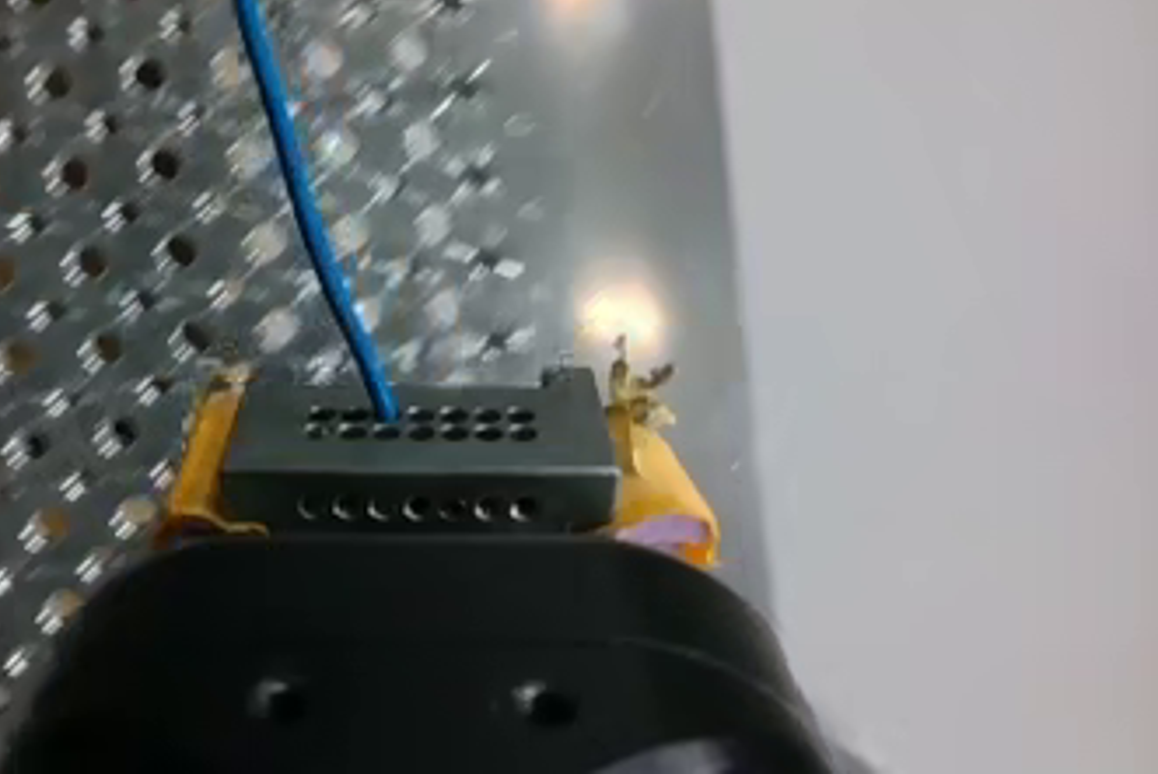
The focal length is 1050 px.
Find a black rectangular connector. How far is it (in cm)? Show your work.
Pixel: (495, 457)
Edges: (229, 450), (610, 450)
Size in pixels = 610 - 229 = 381 px
True size: about 4.1 cm
Distance from the camera = focal length * true size / size in pixels = 1050 * 4.1 / 381 = 11.3 cm
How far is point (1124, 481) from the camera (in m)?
0.308
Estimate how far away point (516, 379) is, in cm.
25.5
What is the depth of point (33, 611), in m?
0.247
